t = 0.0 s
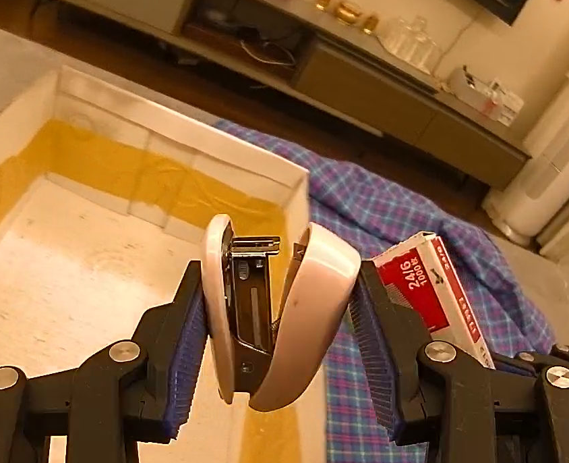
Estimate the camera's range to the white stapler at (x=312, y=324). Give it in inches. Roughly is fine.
4 in, roughly.

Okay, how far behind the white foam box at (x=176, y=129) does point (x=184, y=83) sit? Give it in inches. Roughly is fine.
My estimate is 48 in.

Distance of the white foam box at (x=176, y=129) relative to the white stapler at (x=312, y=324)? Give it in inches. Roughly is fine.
About 10 in.

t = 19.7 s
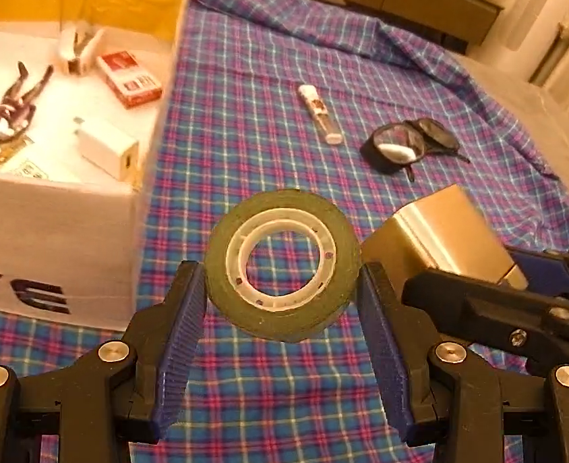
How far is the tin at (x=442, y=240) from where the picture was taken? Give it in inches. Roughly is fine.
About 5 in.

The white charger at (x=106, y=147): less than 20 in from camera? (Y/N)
Y

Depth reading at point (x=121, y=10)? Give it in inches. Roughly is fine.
It's roughly 13 in from the lens.

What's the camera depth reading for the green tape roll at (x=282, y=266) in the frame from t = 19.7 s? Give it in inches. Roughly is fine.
11 in.

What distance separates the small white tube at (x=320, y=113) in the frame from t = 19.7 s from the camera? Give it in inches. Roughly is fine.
Close to 16 in.

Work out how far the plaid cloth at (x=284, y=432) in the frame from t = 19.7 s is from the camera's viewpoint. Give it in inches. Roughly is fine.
Its depth is about 9 in.

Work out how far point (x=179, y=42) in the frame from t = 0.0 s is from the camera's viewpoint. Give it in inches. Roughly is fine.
Approximately 54 in.

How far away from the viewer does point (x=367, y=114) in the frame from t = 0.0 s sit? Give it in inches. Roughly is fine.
Around 61 in.

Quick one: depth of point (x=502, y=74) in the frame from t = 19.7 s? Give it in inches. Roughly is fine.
28 in or so.

